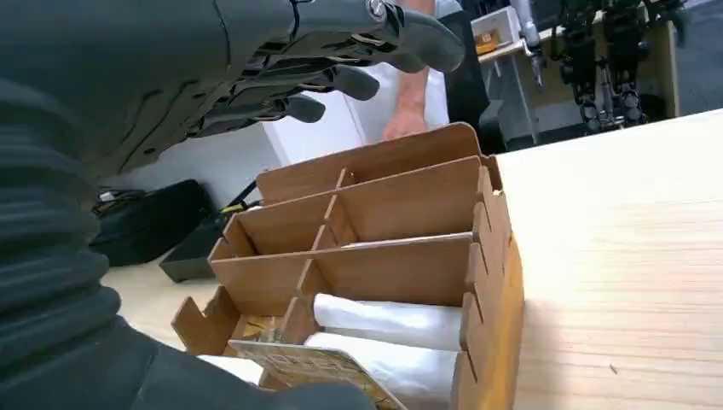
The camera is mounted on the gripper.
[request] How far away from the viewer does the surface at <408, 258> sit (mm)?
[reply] The surface at <408, 258> sits about 196 mm away.
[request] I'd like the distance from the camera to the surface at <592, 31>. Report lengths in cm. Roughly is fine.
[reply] 174 cm or so.
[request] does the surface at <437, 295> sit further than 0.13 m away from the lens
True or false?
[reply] true
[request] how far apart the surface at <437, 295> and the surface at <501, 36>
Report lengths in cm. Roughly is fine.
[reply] Close to 267 cm.
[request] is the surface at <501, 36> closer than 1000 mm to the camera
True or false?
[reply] false
